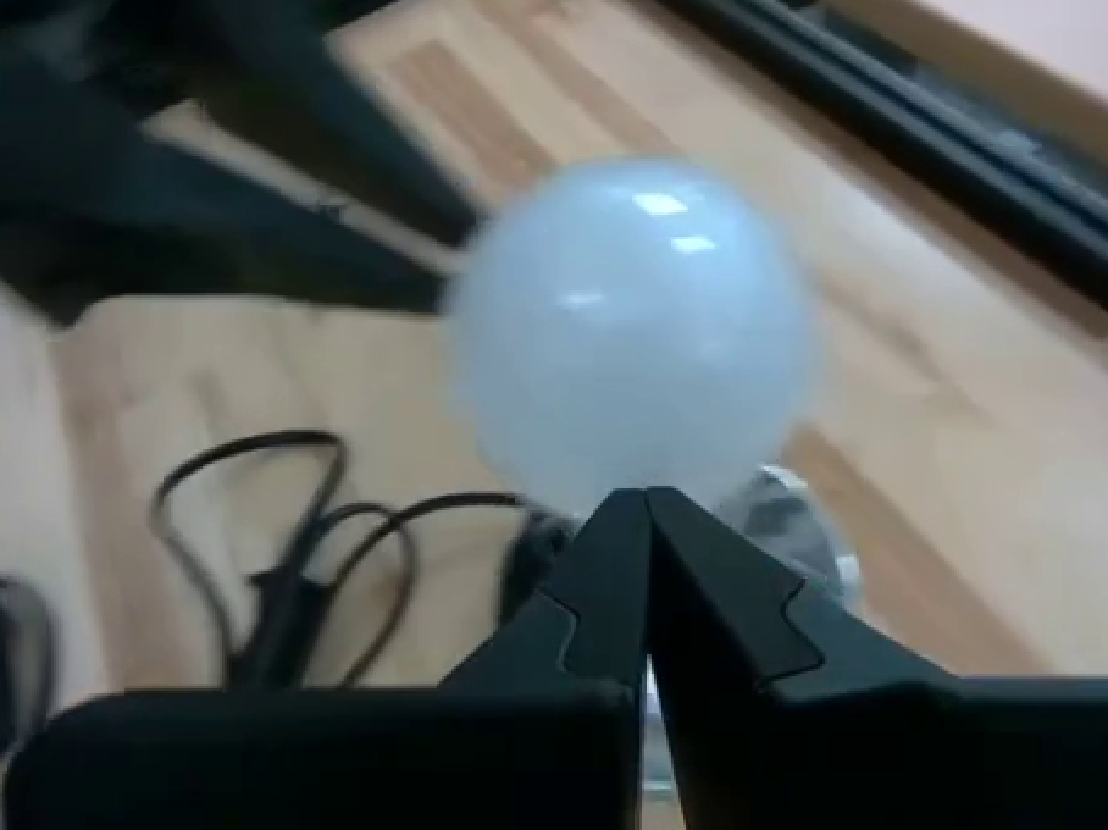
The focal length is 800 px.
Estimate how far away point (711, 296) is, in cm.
11.7
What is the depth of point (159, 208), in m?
0.116
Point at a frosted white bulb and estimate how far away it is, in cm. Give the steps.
Pixel: (628, 308)
Opposite edges: (452, 349), (809, 321)
Size in pixels = sqrt((809 - 452)^2 + (349 - 321)^2) = 358 px
Real size ≈ 5.6 cm
Distance = focal length * real size / size in pixels = 800 * 5.6 / 358 = 12.5 cm
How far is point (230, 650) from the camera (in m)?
0.246
